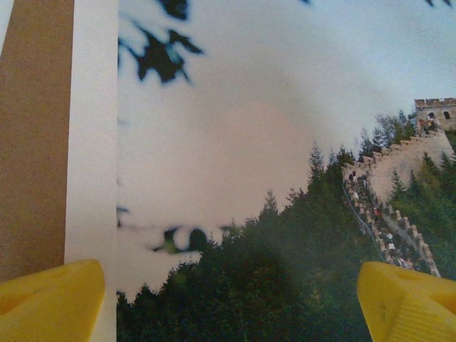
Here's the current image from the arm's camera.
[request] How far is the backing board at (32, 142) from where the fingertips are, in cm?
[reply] 8.3
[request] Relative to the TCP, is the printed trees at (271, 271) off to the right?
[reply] Yep
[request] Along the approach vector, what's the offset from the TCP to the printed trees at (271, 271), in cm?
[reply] 1.5
